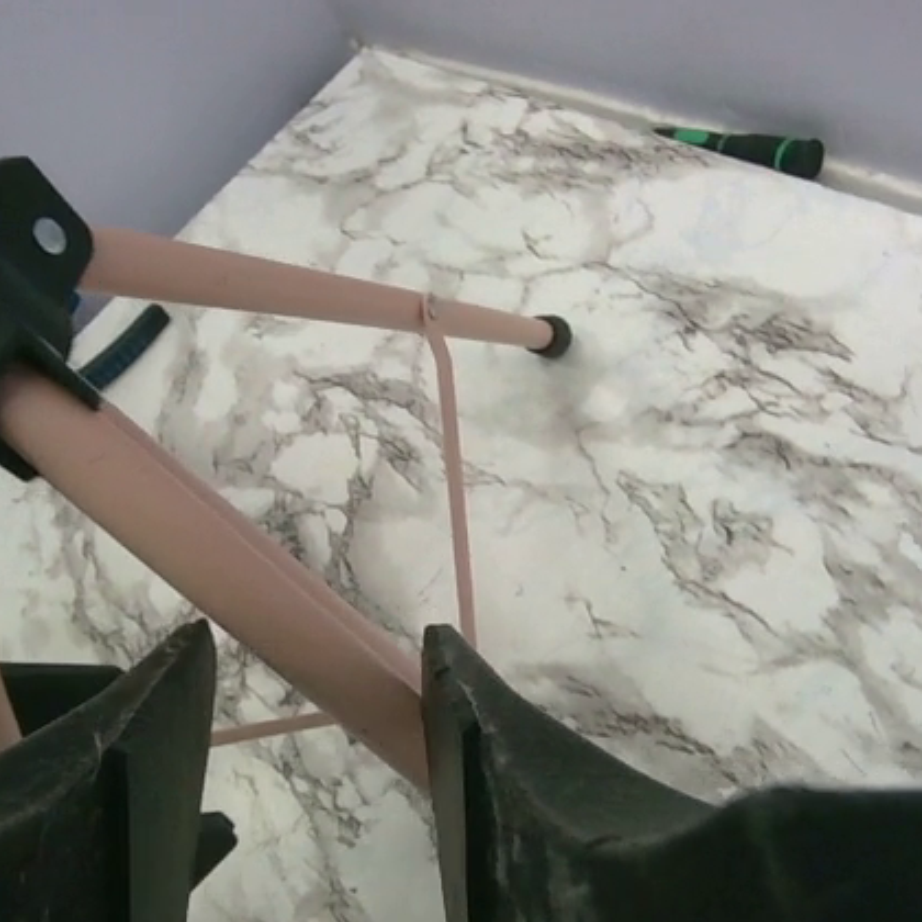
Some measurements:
Q1. For the screwdriver at <740, 148> to come late in a sideways sweep across the picture, which side should the sweep start on, left or right?
A1. left

Q2. Is more or less of the screwdriver at <740, 148> found on the photo's right half than on its left half?
A2. more

